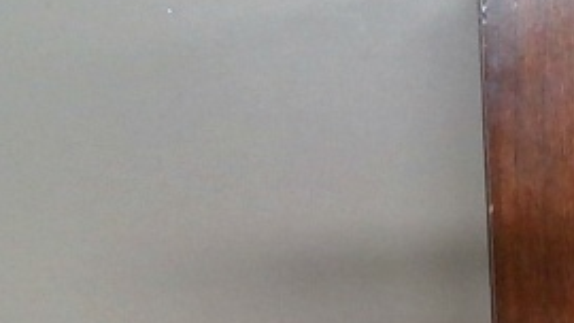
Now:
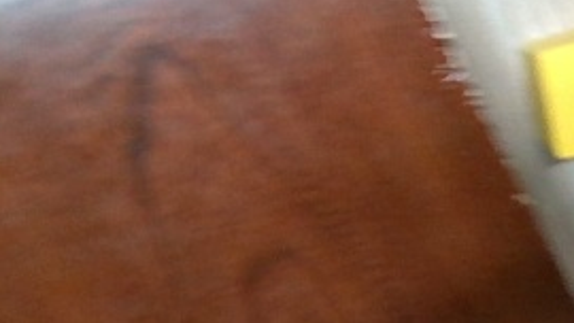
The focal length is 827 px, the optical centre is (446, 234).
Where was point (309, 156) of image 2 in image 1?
out of view
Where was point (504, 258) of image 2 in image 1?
out of view
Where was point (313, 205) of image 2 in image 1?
out of view
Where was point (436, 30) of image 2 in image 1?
out of view
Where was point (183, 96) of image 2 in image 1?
out of view
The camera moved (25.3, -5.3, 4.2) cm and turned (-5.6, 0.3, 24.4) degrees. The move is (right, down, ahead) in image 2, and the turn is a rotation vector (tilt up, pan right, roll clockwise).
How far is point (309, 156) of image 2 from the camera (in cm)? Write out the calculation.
Match in image 1: out of view, so can't triangulate
Estimated depth ≈ 31.8 cm
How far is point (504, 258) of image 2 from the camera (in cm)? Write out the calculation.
Match in image 1: out of view, so can't triangulate
Estimated depth ≈ 33.9 cm
